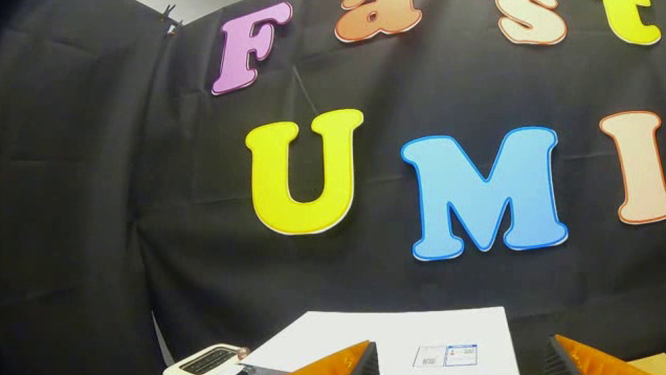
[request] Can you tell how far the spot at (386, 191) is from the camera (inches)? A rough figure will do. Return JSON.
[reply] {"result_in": 29}
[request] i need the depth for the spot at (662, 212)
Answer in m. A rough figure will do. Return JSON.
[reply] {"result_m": 0.47}
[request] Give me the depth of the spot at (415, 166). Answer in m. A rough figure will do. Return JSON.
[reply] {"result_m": 0.71}
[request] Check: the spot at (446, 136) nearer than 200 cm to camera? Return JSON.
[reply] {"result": true}
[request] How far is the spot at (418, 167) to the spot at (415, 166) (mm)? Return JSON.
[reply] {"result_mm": 7}
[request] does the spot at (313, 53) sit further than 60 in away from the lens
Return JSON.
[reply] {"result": false}
